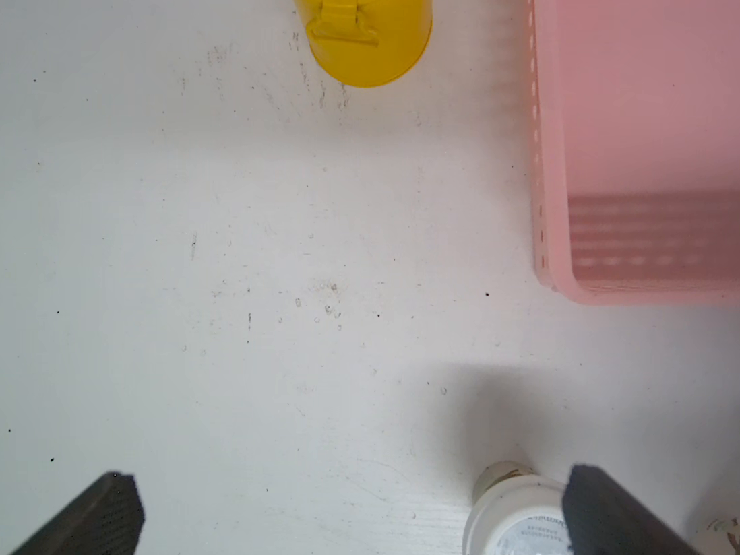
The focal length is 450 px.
- you're the gripper. is the yellow pencil cup @ (368, 19) less than 100mm from your fingertips?
- No.
